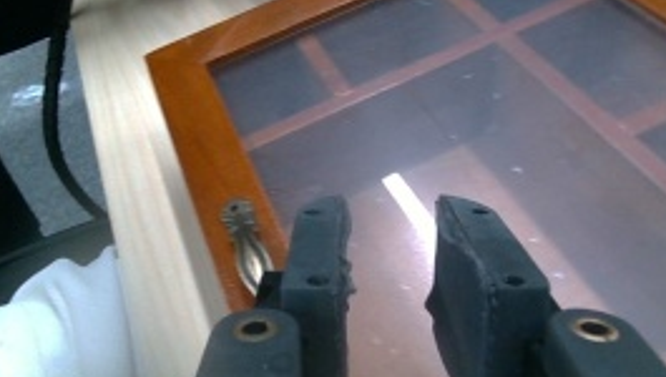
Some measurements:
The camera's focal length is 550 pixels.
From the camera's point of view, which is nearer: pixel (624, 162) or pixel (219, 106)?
Pixel (624, 162)
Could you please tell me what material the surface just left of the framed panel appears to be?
Pale wood.
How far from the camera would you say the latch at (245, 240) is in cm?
16.5 centimetres
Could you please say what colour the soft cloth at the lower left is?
The cloth at the lower left is white.
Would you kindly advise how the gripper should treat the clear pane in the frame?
Please avoid pressing hard on the clear pane, as it could scratch or crack.
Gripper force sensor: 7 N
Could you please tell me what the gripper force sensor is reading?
7 N.
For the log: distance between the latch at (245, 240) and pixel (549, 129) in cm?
10.6 centimetres
